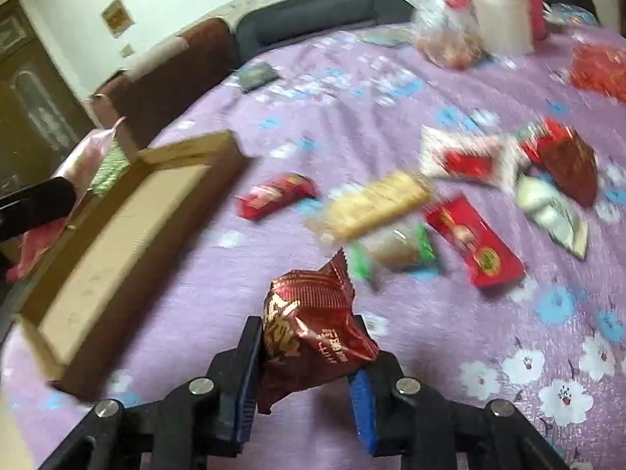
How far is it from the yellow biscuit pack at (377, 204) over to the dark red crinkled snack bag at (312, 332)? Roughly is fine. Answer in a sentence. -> A string stretched from the yellow biscuit pack at (377, 204) to the dark red crinkled snack bag at (312, 332) would measure 14 cm.
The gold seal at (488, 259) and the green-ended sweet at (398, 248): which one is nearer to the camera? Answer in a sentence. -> Looking at the gold seal at (488, 259) and the green-ended sweet at (398, 248), the camera sits closer to the gold seal.
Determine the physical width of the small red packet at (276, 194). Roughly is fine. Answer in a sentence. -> Measured across, the small red packet at (276, 194) comes to 3 cm.
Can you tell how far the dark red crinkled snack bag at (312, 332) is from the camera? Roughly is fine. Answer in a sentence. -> The dark red crinkled snack bag at (312, 332) lies at roughly 9 cm from the camera.
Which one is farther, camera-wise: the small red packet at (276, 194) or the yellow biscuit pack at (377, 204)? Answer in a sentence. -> Of the small red packet at (276, 194) and the yellow biscuit pack at (377, 204), the one sitting further away is the small red packet.
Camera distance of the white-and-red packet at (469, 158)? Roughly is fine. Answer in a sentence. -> In this image, the depth of the white-and-red packet at (469, 158) is roughly 19 cm.
